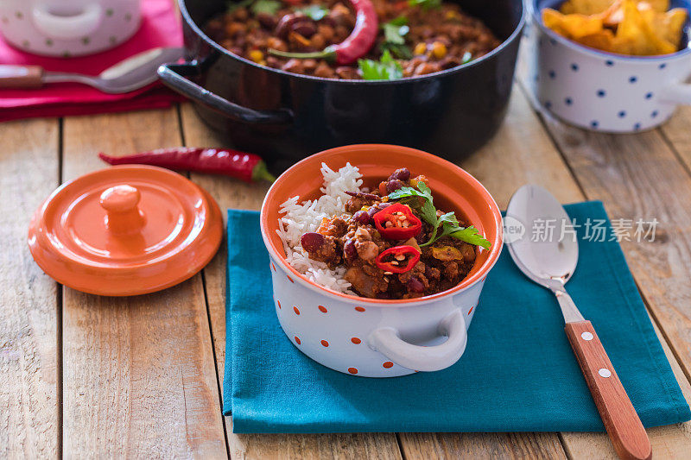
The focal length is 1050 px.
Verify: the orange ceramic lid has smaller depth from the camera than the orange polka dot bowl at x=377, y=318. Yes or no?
no

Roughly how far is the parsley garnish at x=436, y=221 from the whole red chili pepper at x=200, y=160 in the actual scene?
about 7.2 inches

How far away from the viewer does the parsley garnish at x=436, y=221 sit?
about 20.8 inches

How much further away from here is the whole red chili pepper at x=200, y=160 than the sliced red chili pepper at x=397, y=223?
about 5.2 inches

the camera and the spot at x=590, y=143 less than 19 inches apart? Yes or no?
no

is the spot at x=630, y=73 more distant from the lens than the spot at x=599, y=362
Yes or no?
yes

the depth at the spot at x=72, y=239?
about 22.7 inches

